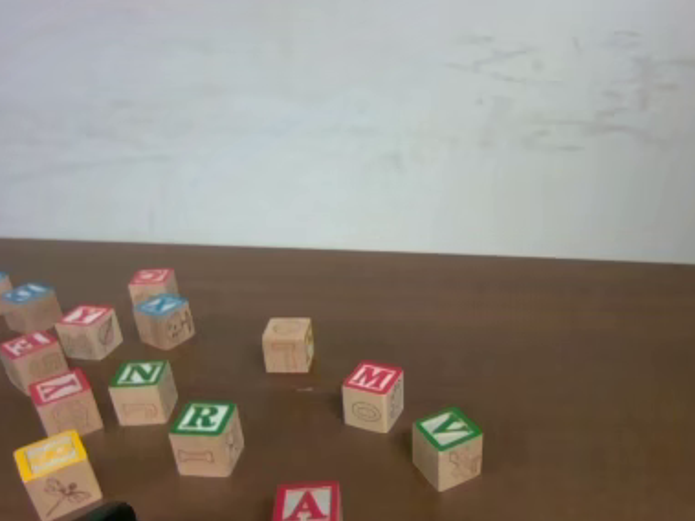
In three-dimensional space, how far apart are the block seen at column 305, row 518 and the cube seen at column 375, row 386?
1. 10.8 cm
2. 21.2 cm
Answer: 1. 10.8 cm
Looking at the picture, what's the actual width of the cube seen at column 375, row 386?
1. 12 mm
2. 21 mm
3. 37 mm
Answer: 3. 37 mm
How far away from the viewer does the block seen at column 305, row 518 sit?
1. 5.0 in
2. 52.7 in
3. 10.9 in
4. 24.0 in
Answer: 3. 10.9 in
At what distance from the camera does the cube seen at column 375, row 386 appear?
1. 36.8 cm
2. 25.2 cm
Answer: 1. 36.8 cm
